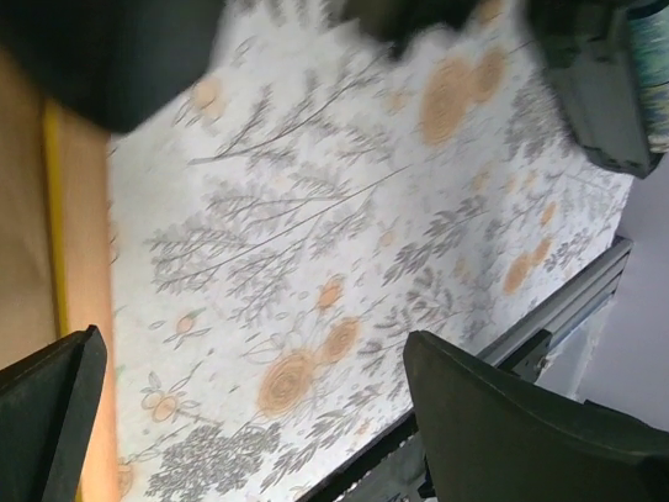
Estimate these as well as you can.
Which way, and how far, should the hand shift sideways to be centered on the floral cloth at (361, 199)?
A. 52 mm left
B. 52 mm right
B. 52 mm right

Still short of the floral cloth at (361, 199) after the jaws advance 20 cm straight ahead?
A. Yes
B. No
B. No

